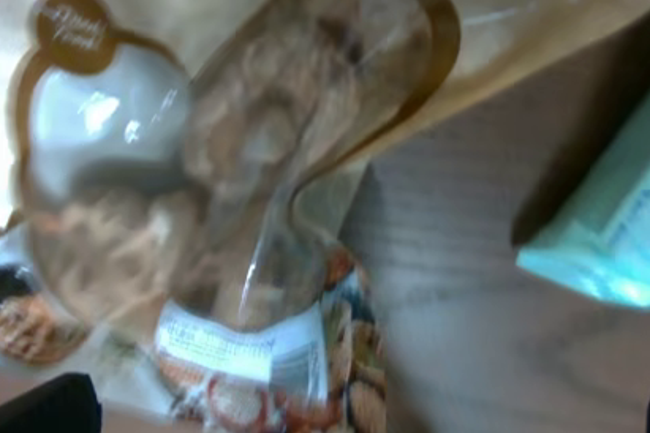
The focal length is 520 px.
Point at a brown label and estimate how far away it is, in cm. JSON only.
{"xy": [71, 15], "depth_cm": 13.8}
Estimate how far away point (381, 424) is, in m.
0.16
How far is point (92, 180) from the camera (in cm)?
15.4
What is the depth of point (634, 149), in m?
0.15
